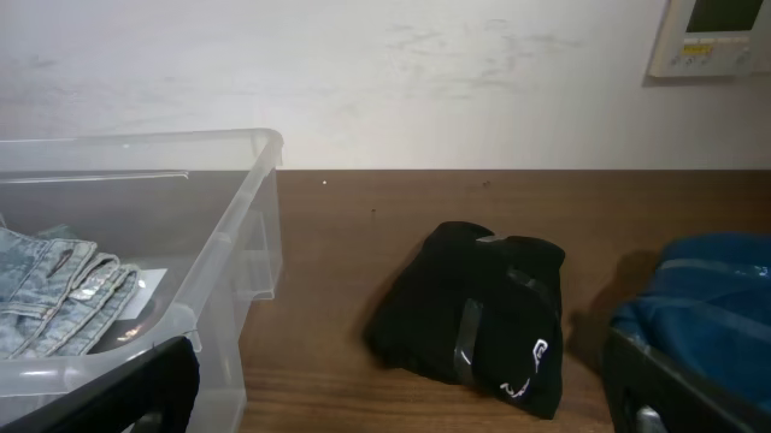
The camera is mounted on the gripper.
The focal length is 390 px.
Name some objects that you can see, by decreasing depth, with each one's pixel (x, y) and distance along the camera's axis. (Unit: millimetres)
- white wall control panel: [696, 37]; 524 mm
- light blue denim garment: [99, 279]; 347 mm
- light blue denim garment: [86, 338]; 313 mm
- black folded clothing: [463, 278]; 306 mm
- blue folded clothing: [706, 306]; 273 mm

